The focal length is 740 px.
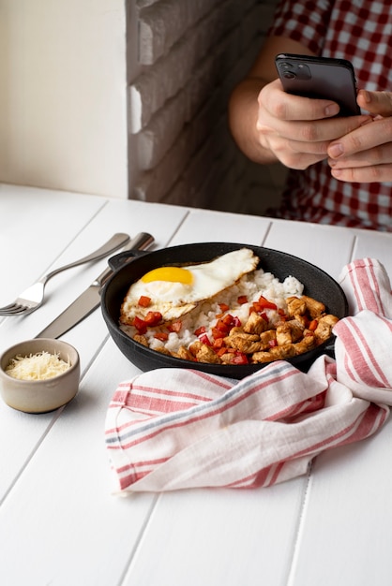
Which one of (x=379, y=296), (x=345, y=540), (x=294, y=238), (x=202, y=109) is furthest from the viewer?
(x=202, y=109)

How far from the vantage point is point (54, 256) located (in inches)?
54.3

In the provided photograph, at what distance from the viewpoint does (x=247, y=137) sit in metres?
1.88

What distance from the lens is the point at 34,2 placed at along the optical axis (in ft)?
4.93

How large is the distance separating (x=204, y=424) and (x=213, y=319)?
0.94 feet

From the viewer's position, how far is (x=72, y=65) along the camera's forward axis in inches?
60.9

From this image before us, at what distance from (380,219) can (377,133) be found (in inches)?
21.4

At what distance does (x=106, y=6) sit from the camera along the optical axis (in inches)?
57.5

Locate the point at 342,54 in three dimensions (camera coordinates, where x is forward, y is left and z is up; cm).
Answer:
(184, -36, 59)

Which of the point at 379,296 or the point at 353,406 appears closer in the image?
the point at 353,406

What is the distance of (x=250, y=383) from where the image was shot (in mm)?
905

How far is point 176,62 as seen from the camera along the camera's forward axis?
180 centimetres

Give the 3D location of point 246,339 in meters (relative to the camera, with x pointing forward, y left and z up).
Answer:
(1.02, -0.07, -0.06)

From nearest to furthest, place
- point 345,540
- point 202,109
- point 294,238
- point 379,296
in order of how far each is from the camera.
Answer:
point 345,540 → point 379,296 → point 294,238 → point 202,109

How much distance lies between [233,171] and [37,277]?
1464mm

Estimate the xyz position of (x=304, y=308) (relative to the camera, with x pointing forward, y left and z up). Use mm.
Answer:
(1104, -161, -23)

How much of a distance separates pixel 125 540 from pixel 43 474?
14 cm

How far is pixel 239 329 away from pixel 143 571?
1.35 feet

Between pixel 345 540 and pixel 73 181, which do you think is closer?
pixel 345 540

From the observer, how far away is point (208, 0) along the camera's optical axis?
2.03 metres

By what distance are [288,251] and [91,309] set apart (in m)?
0.43

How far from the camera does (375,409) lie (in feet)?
3.15

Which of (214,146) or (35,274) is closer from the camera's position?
(35,274)
